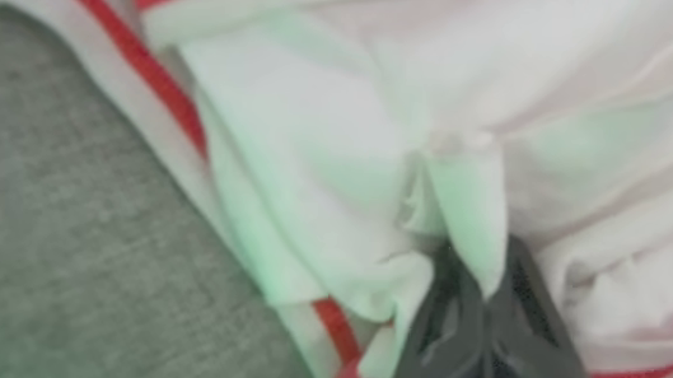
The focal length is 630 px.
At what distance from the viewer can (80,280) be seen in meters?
0.096

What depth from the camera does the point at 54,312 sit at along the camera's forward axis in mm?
94

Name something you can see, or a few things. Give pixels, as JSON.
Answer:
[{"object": "white panel", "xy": [568, 87]}]

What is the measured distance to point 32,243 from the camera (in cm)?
9.5

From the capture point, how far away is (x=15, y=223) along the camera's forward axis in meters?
0.095
